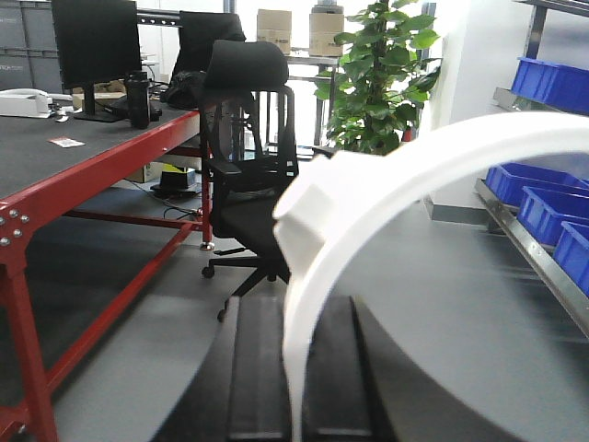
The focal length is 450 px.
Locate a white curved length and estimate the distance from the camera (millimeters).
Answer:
[396, 184], 83 millimeters

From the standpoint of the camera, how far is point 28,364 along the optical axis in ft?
3.746

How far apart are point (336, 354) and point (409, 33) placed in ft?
10.488

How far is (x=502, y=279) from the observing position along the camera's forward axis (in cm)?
229.2

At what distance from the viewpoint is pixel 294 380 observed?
85 millimetres

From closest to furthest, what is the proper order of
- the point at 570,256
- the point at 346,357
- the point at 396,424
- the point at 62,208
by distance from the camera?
the point at 396,424 < the point at 346,357 < the point at 62,208 < the point at 570,256

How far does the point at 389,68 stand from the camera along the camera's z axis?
3.006 meters

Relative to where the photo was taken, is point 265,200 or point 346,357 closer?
point 346,357

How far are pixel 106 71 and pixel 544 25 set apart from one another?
2.148m

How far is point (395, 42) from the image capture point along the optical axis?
3.075 metres

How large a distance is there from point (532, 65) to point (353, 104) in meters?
1.225

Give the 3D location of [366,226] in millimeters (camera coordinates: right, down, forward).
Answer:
(13, 4, 84)

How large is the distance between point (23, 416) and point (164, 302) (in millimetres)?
785

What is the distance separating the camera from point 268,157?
208.4 centimetres

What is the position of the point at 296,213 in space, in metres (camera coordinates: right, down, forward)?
(0.001, 0.001, 0.092)

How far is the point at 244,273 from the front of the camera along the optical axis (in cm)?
224.2

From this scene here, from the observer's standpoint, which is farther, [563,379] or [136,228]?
[136,228]

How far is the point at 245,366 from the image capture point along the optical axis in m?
0.084
